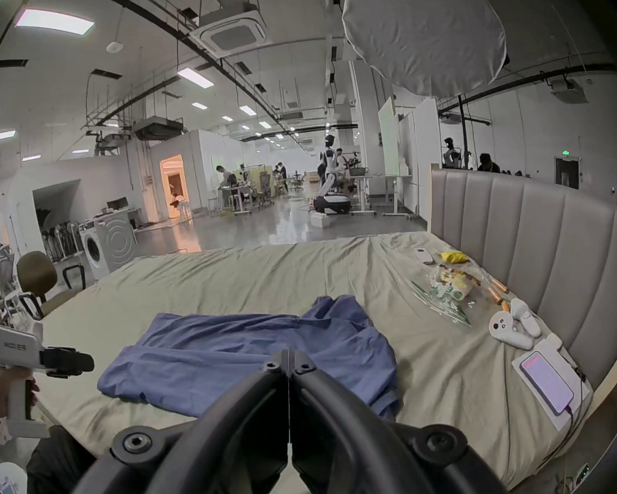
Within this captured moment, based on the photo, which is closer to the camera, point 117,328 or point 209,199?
point 117,328

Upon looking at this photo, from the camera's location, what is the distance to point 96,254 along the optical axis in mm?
1885

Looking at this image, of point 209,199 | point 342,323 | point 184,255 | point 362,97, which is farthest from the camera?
point 209,199

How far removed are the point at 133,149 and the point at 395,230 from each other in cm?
824.9

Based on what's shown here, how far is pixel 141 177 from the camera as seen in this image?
5862 mm

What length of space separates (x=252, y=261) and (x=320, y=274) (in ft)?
1.192

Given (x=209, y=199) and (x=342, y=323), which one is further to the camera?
(x=209, y=199)

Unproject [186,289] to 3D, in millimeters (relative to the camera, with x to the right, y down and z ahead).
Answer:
(-471, 162, 750)

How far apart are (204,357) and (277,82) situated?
29.287 feet

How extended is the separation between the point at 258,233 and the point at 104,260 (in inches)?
94.81

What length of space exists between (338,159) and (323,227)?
5.878ft

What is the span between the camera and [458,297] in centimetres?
50.8

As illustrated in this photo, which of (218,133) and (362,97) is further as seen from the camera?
(218,133)

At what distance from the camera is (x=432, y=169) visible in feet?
3.292

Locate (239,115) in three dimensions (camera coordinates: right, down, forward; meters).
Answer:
(-2.358, -4.757, 6.740)

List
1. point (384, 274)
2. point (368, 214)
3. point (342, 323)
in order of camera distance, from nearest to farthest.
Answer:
point (342, 323)
point (384, 274)
point (368, 214)

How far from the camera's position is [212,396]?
0.322 meters

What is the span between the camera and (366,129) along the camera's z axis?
520.2 cm

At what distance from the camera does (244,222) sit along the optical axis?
461.9cm

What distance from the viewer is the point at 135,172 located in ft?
18.723

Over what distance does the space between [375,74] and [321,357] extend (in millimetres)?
6904

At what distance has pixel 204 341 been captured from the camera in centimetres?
47.4

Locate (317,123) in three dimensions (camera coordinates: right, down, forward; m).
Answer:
(0.394, -4.461, 7.169)
